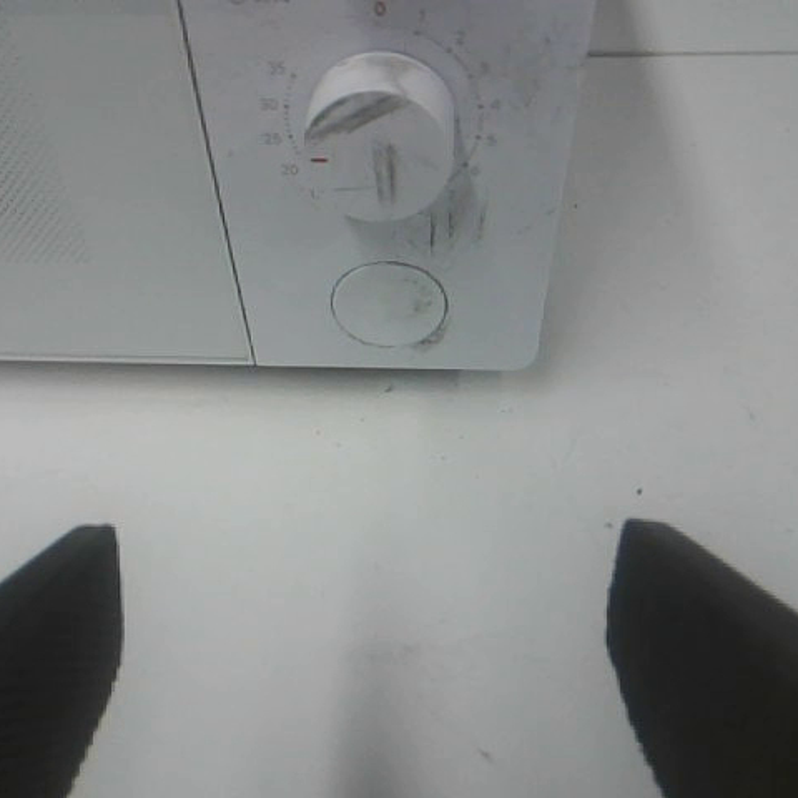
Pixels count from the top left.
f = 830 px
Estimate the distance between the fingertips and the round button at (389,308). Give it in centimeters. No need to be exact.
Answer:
~14 cm.
